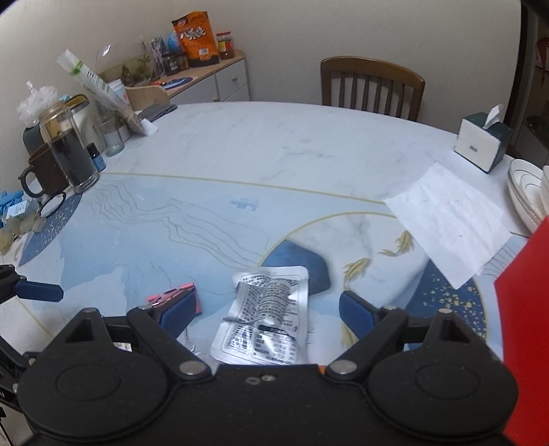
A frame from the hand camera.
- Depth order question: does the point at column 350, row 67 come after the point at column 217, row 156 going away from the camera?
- Yes
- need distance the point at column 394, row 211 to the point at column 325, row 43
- About 97.4 centimeters
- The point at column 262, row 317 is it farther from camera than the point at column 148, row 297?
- No
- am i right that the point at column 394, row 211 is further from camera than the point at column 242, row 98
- No
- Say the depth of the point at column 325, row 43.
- About 85.1 centimeters
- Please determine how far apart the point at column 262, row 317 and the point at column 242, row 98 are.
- About 113.8 centimeters
